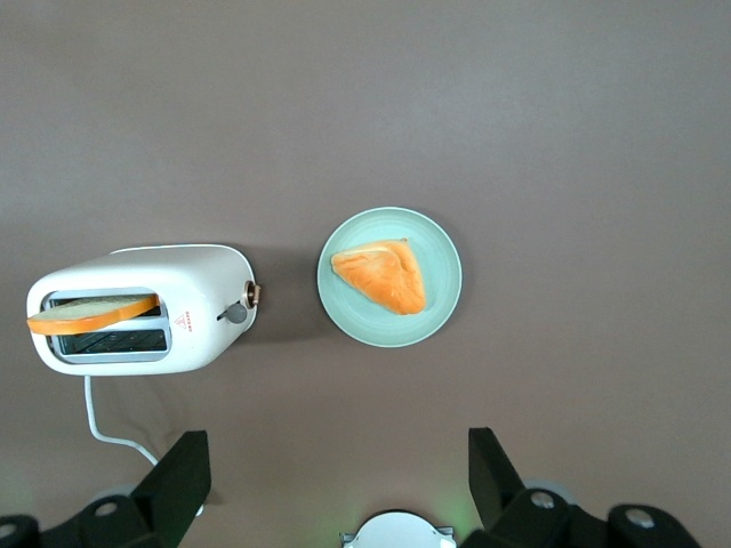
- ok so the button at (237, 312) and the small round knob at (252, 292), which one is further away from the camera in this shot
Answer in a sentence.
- Of the button at (237, 312) and the small round knob at (252, 292), the camera is farther from the small round knob.
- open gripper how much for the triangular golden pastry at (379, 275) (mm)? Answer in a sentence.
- The real-world width of the triangular golden pastry at (379, 275) is close to 94 mm.
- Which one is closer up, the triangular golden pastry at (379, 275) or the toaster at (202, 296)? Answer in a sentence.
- The triangular golden pastry at (379, 275) and the toaster at (202, 296) differ in depth, and the closer of them is the toaster.
